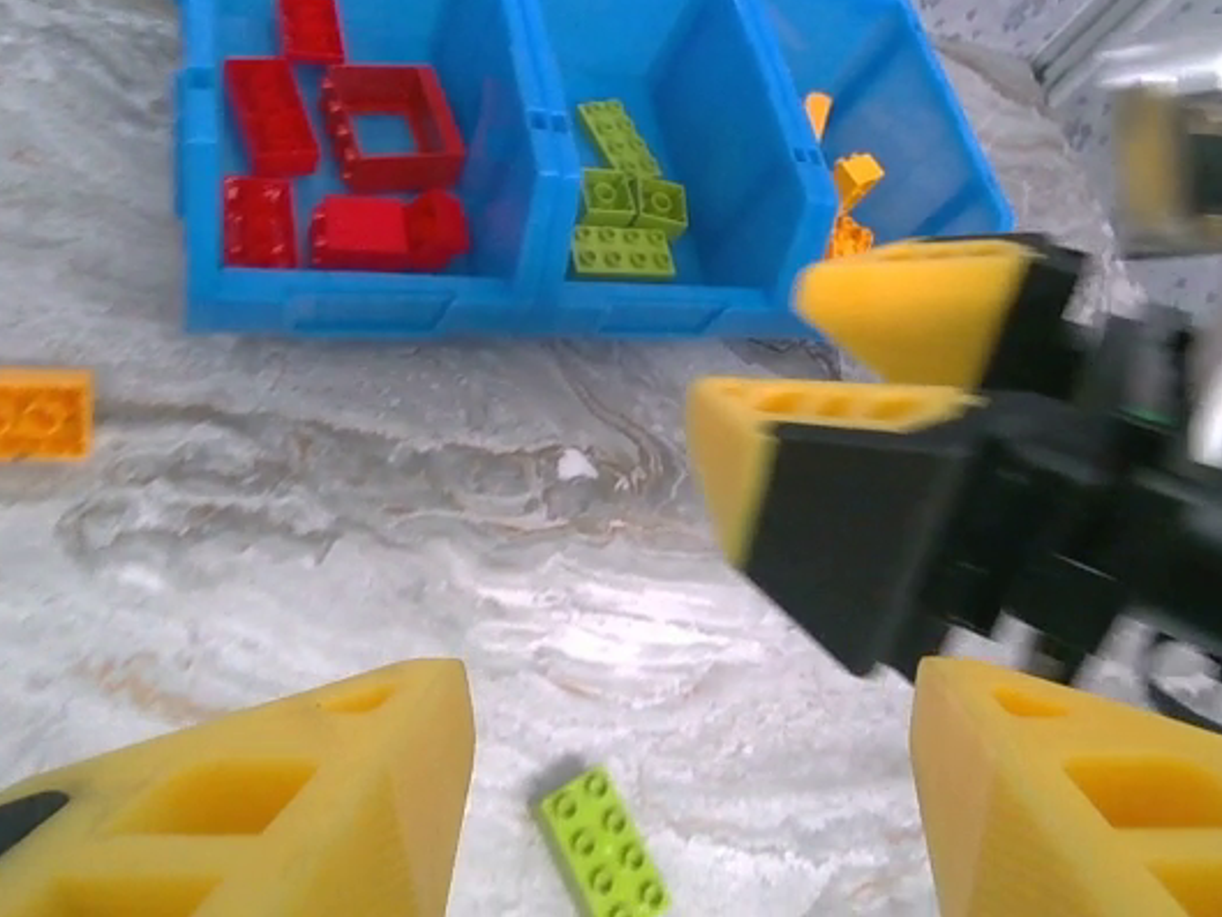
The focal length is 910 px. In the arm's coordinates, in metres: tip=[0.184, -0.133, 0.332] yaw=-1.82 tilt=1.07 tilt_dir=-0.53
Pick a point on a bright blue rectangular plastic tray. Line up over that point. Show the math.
Bright blue rectangular plastic tray: pixel (393, 301)
Going straight down, the gripper lands at: (314, 869)
Error right in the picture ≈ -0.017 m, after correcting for the viewing angle (in raw pixels, the point is right of the landing spot)
Error up in the picture ≈ 0.224 m
Picture right, in the arm's axes = (cos(yaw), sin(yaw)) = (cos(-1.82), sin(-1.82)) = (-0.247, -0.969)
Picture up, in the arm's axes = (-sin(yaw), cos(yaw)) = (0.969, -0.247)
Move = error right × picture right + error up × picture up = -0.017 × (-0.247, -0.969) + 0.224 × (0.969, -0.247) = (0.221, -0.039) m
Goal = tip + move = (0.184, -0.133) + (0.221, -0.039) = (0.405, -0.172) m
Length of the move = √(0.221² + (-0.039)²) = 0.224 m
Lined up already (within 0.02 m)? 0.224 ≥ 0.02, so no
